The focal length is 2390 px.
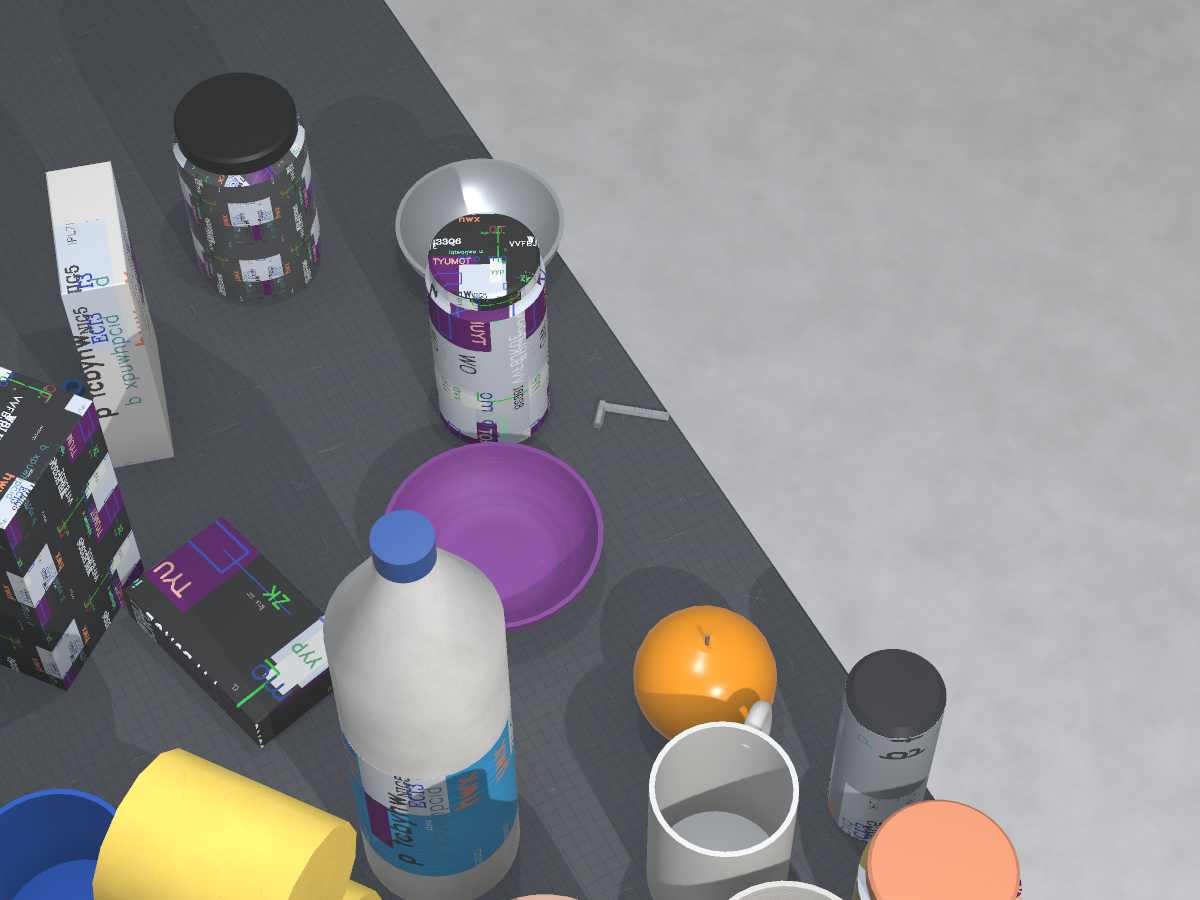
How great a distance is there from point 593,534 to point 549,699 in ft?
0.342

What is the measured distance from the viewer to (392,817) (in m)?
1.240

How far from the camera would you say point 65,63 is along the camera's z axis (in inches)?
66.47

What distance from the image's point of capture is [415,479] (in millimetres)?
1446

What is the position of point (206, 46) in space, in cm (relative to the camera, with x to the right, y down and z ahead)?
(-27.9, -28.6, 169.7)

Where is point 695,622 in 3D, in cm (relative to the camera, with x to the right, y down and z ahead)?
(5.4, 9.7, 134.1)

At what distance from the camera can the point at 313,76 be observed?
1.680 m

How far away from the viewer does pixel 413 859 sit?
1.276m

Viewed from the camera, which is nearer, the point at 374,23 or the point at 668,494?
the point at 668,494

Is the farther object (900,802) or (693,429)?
(693,429)

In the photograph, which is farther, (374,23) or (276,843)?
(374,23)

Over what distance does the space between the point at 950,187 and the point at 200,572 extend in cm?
138.1

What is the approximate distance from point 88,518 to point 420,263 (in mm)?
318

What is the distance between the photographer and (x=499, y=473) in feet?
4.811

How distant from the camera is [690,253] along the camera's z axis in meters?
2.544

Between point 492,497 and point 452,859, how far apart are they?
27.0 centimetres

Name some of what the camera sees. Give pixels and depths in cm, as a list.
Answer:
- bottle (425, 714): 114.1 cm
- box (109, 313): 137.0 cm

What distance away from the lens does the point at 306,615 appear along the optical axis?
1.395m
